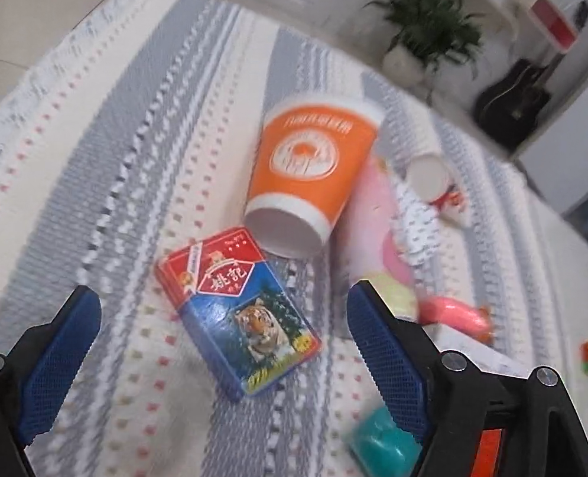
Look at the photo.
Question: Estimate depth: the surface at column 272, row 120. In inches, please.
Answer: About 10.2 in.

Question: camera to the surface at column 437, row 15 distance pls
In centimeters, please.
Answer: About 109.9 cm.

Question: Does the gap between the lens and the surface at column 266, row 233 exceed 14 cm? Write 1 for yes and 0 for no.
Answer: 1

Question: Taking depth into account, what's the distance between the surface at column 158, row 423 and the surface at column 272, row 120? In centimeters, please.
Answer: About 21.3 cm.

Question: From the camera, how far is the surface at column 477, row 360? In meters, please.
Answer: About 0.232 m.

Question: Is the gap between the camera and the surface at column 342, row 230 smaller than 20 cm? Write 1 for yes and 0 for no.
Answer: 0

